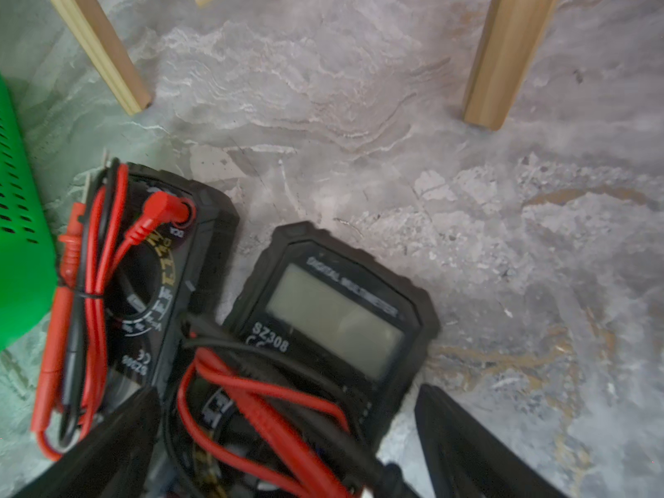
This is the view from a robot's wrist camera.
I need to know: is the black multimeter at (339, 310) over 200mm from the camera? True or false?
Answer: false
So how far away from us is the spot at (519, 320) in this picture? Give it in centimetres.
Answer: 12.1cm
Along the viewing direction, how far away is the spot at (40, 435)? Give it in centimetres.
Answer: 9.3cm
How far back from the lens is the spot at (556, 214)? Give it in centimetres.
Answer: 12.2cm
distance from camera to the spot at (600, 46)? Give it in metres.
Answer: 0.124m
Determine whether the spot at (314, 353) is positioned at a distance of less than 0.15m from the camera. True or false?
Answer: true
